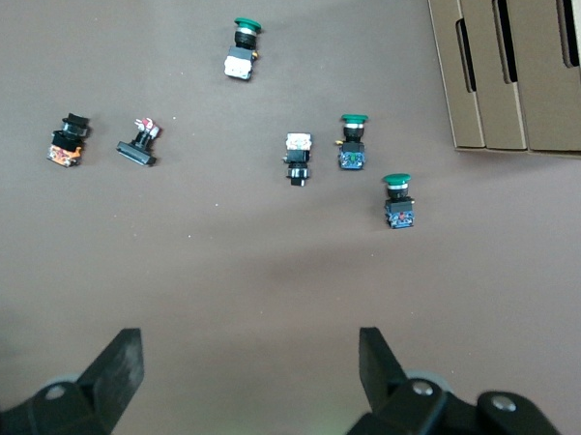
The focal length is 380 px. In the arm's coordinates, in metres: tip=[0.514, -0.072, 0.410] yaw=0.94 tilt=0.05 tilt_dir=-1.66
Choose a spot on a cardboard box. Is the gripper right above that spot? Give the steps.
Cardboard box: pixel (507, 34)
Going straight down, the gripper lands at: (277, 204)
Error right in the image ≈ 0.242 m
Error up in the image ≈ 0.196 m
Image right, in the arm's axes = (cos(yaw), sin(yaw)) = (cos(0.94), sin(0.94)) = (0.590, 0.808)
Image up, in the arm's axes = (-sin(yaw), cos(yaw)) = (-0.808, 0.590)
Move = error right × image right + error up × image up = 0.242 × (0.590, 0.808) + 0.196 × (-0.808, 0.590) = (-0.016, 0.311) m
Target = tip + move = (0.514, -0.072) + (-0.016, 0.311) = (0.498, 0.239) m
Distance to move = √((-0.016)² + 0.311²) = 0.311 m
Lined up (within 0.02 m)? 0.311 ≥ 0.02, so no
